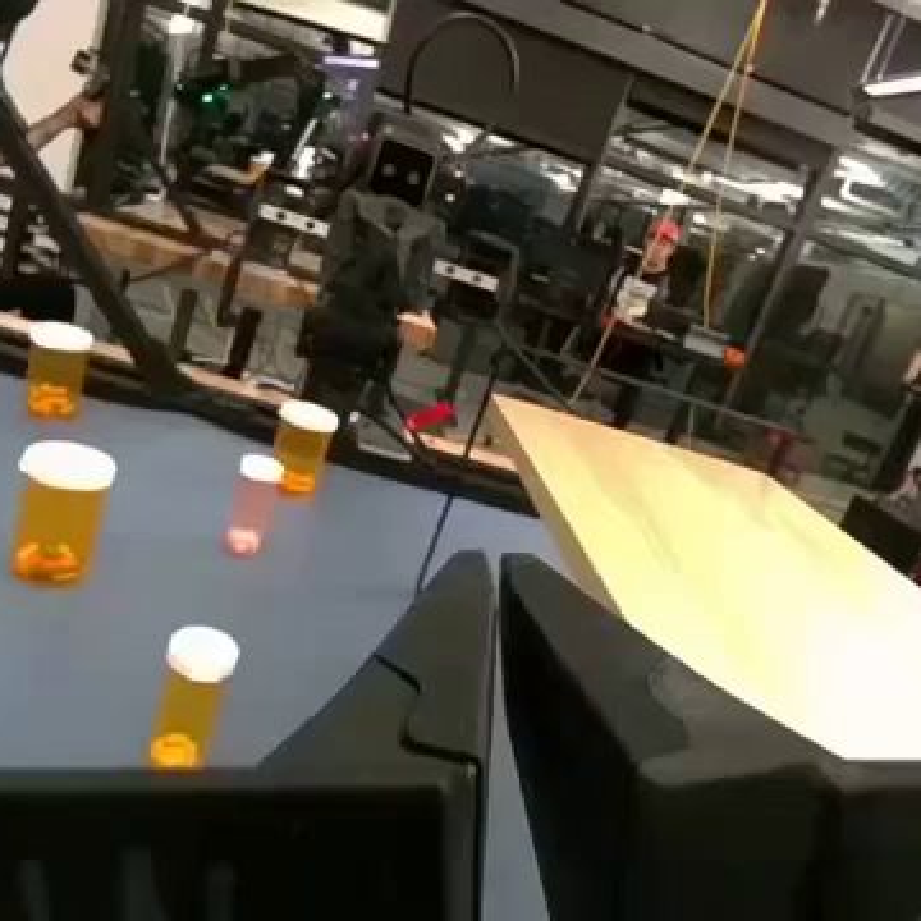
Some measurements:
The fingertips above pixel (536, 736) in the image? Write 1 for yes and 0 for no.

1

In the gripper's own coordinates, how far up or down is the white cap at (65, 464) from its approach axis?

down by 10.8 cm

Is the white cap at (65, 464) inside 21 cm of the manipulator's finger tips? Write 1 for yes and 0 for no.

0

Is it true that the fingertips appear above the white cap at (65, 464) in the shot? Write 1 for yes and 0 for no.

0

